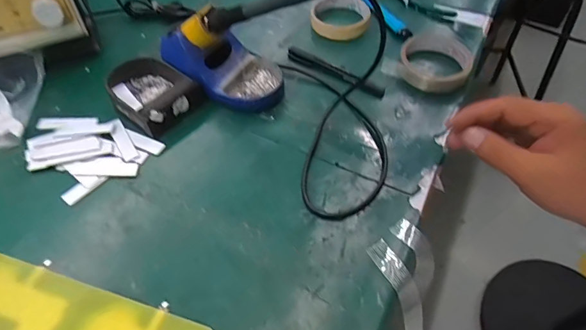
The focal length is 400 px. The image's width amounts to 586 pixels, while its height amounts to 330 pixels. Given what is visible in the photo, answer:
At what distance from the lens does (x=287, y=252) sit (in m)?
0.357

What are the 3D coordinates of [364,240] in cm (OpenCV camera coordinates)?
(6.6, 6.9, 36.1)

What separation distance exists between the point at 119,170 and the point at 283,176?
16.8cm

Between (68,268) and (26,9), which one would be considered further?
(26,9)

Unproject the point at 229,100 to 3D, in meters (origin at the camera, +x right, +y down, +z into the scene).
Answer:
(-0.072, -0.073, 0.452)

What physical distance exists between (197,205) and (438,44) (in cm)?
37.5

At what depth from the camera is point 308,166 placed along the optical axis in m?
0.410

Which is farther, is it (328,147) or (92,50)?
(92,50)

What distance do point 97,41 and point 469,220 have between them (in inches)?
40.82

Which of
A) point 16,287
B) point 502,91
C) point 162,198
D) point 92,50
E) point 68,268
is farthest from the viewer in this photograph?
point 502,91

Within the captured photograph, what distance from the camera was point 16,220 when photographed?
381 millimetres

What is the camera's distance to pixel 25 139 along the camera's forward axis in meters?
0.439

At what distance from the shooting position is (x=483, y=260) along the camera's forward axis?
3.837 feet

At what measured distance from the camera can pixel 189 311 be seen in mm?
329

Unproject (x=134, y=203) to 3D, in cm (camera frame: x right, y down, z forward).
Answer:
(-15.5, 3.7, 39.3)

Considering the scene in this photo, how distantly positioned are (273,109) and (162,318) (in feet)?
1.006

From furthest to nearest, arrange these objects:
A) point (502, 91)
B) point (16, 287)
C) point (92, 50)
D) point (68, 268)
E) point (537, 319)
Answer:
point (502, 91), point (537, 319), point (92, 50), point (68, 268), point (16, 287)

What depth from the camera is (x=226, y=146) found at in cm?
42.8

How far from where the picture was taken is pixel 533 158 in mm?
290

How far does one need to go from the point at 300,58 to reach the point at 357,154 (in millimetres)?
163

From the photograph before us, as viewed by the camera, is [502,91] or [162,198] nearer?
[162,198]

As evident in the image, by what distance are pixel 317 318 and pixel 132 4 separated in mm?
482

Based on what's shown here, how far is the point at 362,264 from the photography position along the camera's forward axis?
34.7cm
